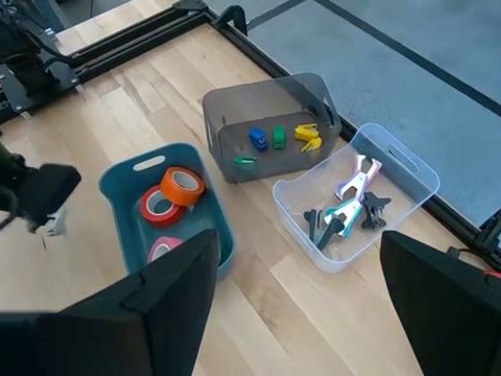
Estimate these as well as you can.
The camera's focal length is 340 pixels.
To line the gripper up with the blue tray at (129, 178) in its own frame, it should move 0.22 meters to the left and 0.11 meters down.
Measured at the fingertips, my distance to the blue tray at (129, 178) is 0.44 meters.
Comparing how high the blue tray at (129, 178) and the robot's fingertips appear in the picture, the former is higher.
